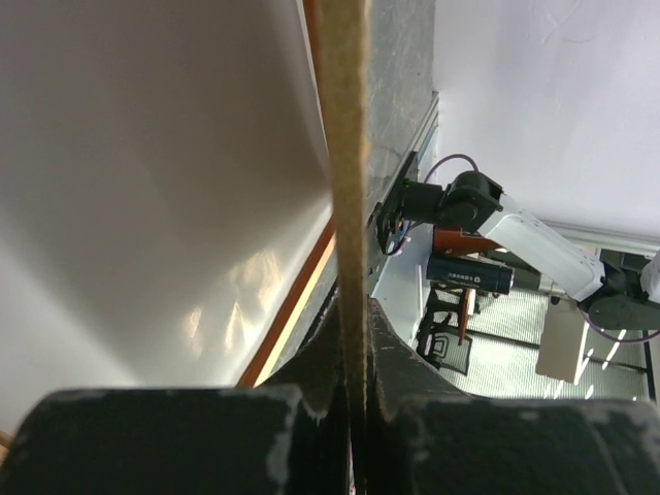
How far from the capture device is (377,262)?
2.159 feet

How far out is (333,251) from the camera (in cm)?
49.3

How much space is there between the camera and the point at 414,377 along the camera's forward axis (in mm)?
81

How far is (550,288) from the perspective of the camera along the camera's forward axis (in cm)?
109.8

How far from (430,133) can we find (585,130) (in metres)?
0.293

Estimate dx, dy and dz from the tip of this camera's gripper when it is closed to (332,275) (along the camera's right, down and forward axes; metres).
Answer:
(-0.006, 0.013, 0.357)

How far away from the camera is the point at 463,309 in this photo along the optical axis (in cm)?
375.4

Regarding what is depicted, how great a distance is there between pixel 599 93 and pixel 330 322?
858mm

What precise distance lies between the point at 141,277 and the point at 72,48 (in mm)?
109

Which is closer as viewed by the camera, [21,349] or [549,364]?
[21,349]

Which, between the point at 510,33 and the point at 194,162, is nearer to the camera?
the point at 194,162

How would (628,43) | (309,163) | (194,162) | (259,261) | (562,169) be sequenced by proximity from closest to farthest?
(194,162), (259,261), (309,163), (628,43), (562,169)

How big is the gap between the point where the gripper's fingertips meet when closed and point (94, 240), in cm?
13.0

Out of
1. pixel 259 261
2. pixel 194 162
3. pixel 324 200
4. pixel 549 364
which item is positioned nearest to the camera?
pixel 194 162

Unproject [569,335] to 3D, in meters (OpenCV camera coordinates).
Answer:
(0.604, 0.222, 1.076)

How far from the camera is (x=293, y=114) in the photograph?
35.3 cm

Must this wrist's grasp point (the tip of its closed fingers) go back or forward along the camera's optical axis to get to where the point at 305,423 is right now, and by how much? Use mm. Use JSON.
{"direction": "back", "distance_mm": 114}

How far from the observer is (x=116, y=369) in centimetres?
23.2

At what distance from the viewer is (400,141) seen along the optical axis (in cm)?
67.3

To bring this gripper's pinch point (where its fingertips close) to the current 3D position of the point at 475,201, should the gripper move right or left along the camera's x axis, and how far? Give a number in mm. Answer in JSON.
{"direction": "right", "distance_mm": 200}

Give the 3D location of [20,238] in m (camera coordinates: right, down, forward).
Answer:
(-0.117, -0.003, 0.177)

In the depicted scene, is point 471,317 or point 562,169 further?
point 471,317

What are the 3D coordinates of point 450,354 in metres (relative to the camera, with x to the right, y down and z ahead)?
(1.127, 0.997, 4.091)

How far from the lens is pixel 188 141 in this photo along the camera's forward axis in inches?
9.86

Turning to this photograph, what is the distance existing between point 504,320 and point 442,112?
3.426 meters

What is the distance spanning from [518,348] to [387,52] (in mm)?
3854

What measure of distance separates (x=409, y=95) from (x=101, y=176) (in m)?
0.559
